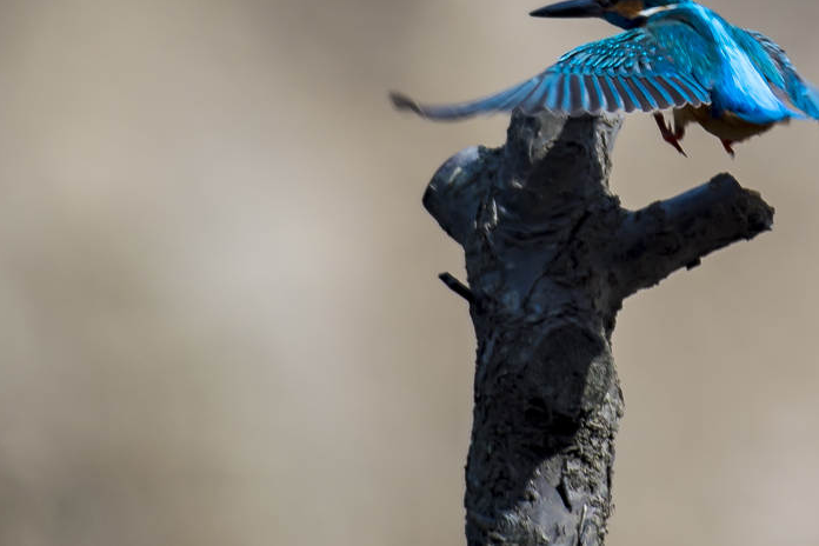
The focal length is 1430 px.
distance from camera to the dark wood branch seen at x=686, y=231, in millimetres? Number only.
635

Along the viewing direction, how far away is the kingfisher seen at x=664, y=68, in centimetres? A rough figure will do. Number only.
64

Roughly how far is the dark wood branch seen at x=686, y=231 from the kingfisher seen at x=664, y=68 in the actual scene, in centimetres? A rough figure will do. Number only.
7

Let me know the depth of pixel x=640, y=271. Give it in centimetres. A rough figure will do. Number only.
65

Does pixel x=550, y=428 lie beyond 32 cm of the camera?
Yes.

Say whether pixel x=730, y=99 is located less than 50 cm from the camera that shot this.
No.

